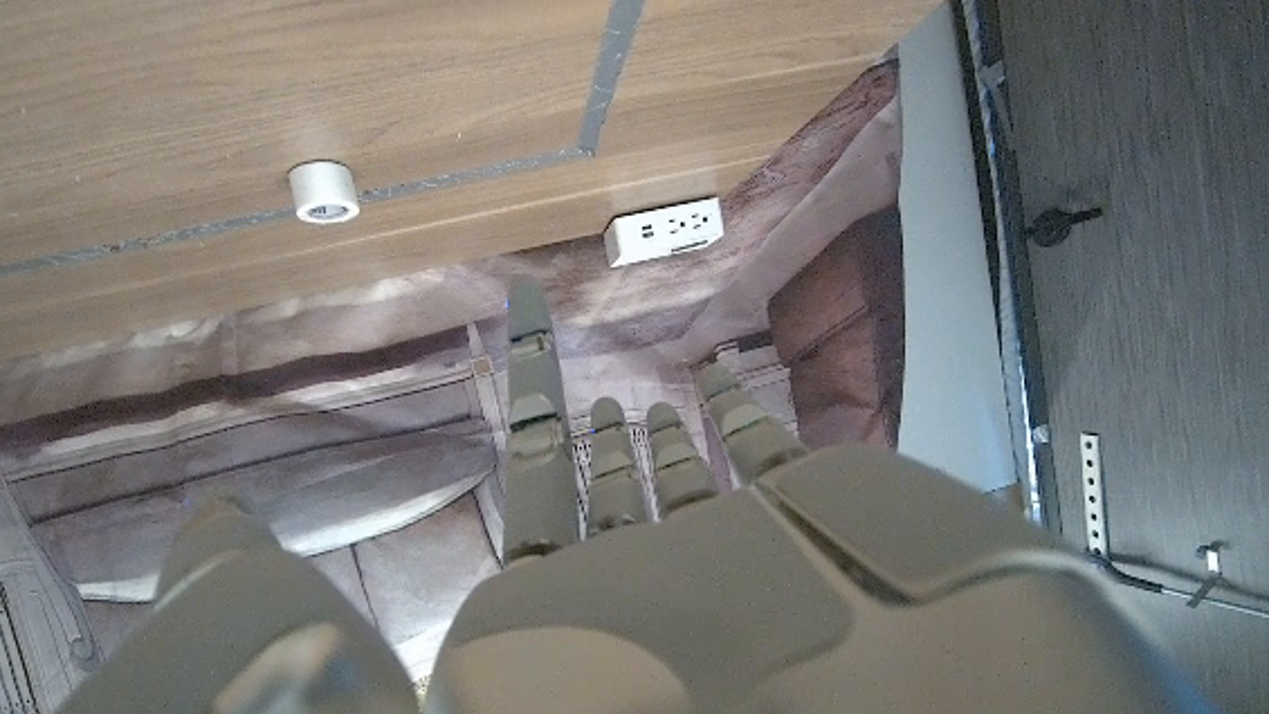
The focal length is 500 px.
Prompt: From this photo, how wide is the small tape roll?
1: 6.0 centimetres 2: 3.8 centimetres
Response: 2

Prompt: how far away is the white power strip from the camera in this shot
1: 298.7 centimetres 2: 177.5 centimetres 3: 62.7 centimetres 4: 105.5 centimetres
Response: 3

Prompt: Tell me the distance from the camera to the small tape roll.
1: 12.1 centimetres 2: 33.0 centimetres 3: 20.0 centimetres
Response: 2

